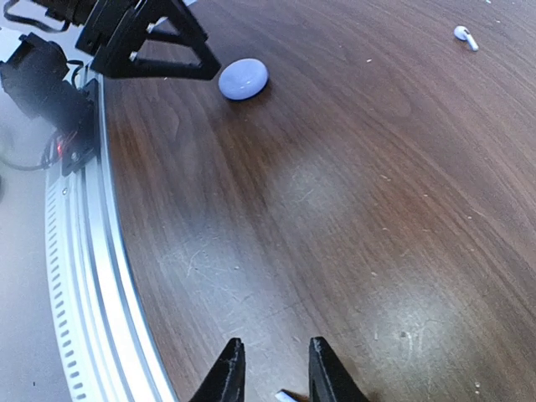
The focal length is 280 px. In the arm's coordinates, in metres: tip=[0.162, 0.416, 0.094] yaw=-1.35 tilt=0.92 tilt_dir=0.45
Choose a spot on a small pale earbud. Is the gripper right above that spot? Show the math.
Small pale earbud: at (462, 33)
Where the gripper would land: (313, 342)
Offset right in the image ≈ 0.189 m
Offset up in the image ≈ 0.258 m
Image right, in the arm's axes = (cos(yaw), sin(yaw)) = (cos(-1.35), sin(-1.35)) = (0.219, -0.976)
Image up, in the arm's axes = (-sin(yaw), cos(yaw)) = (0.976, 0.219)
Move = offset right × image right + offset up × image up = 0.189 × (0.219, -0.976) + 0.258 × (0.976, 0.219) = (0.293, -0.128) m
Target = tip + move = (0.162, 0.416) + (0.293, -0.128) = (0.455, 0.288) m
Distance to move = √(0.293² + (-0.128)²) = 0.320 m
Lined up (within 0.02 m)? 0.320 ≥ 0.02, so no
